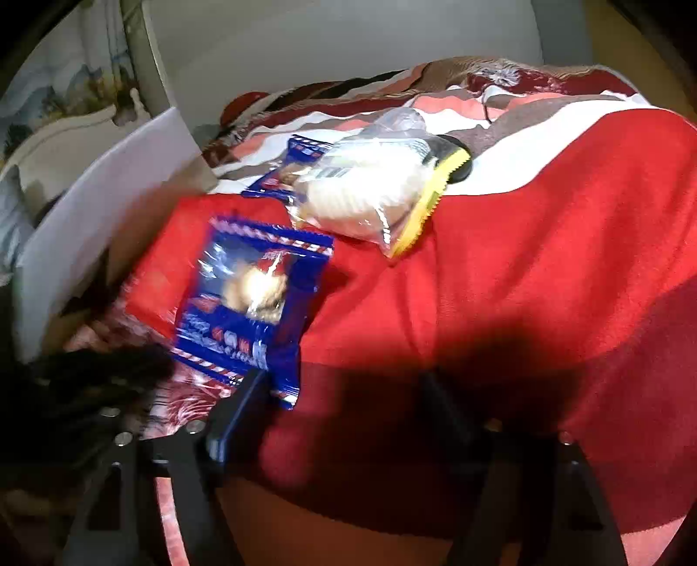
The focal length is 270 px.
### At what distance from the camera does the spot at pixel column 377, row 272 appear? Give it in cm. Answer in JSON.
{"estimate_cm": 13.5}

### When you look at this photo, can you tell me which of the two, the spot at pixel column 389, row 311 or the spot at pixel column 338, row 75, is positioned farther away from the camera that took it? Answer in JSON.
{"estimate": "spot at pixel column 338, row 75"}

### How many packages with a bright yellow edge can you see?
There is one package with a bright yellow edge.

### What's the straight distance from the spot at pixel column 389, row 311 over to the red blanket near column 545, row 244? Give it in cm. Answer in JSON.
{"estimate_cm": 7.3}

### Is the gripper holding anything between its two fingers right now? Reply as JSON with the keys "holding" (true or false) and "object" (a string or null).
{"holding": false, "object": null}

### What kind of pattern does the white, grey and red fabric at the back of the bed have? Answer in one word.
Striped

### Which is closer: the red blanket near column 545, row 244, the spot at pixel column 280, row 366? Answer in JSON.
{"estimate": "red blanket near column 545, row 244"}

